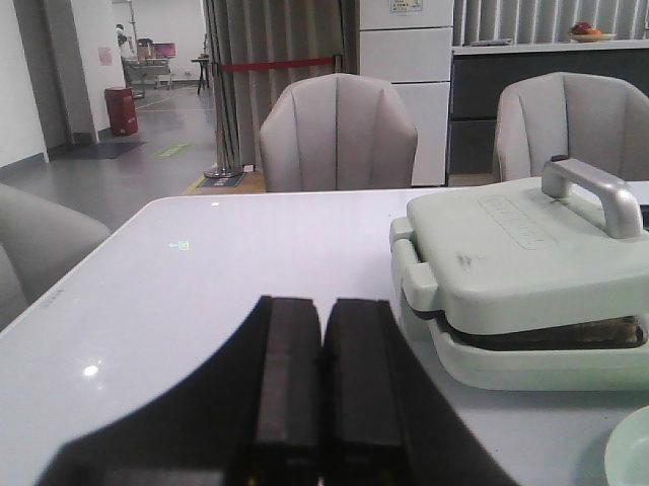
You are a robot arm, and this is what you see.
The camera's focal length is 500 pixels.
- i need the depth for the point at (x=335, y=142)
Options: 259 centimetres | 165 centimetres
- 165 centimetres
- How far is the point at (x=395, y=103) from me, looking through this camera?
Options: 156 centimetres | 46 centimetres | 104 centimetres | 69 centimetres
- 156 centimetres
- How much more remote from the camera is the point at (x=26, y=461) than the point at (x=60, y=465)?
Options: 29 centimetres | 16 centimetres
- 29 centimetres
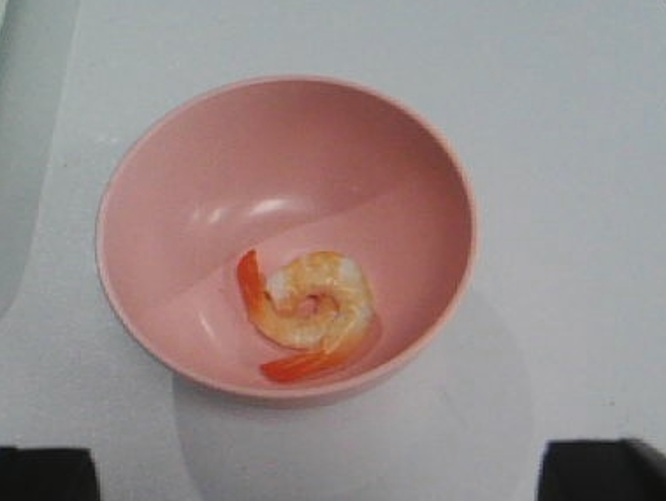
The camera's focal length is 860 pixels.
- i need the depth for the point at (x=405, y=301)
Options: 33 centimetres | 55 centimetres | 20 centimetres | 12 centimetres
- 33 centimetres
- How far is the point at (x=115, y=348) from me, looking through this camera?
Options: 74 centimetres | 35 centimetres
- 35 centimetres
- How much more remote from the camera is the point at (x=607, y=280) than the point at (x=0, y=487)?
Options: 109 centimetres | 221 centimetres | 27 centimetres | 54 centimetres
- 27 centimetres
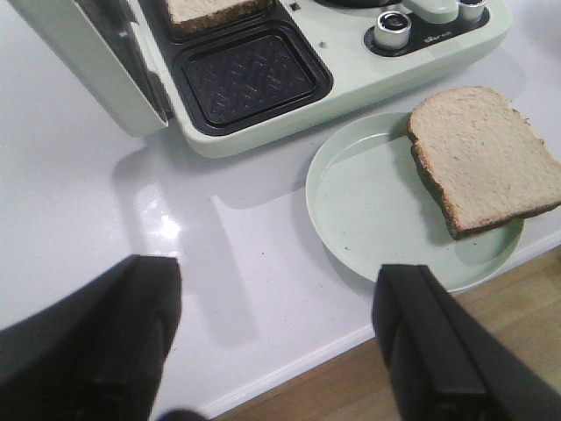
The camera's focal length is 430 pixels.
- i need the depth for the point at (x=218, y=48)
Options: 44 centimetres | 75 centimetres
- 44 centimetres
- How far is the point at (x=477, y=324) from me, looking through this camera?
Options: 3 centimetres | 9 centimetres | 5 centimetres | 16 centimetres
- 9 centimetres
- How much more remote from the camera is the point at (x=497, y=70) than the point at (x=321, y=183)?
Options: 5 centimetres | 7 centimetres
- 7 centimetres
